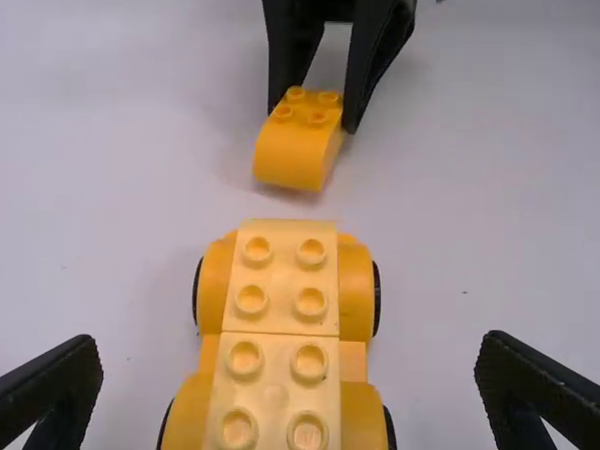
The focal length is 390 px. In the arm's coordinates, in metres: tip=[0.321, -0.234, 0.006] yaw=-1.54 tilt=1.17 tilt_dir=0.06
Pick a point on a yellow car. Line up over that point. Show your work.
Yellow car: pixel (274, 335)
Going straight down, the gripper lands at: (291, 361)
Error right in the image ≈ -0.005 m
Error up in the image ≈ 0.007 m
Image right, in the arm's axes = (cos(yaw), sin(yaw)) = (cos(-1.54), sin(-1.54)) = (0.031, -1.000)
Image up, in the arm's axes = (-sin(yaw), cos(yaw)) = (1.000, 0.031)
Move = error right × image right + error up × image up = -0.005 × (0.031, -1.000) + 0.007 × (1.000, 0.031) = (0.007, 0.005) m
New position = tip + move = (0.321, -0.234) + (0.007, 0.005) = (0.328, -0.229) m
Distance to move = √(0.007² + 0.005²) = 0.009 m
Lined up to begin with (within 0.02 m)? 0.009 < 0.02, so yes
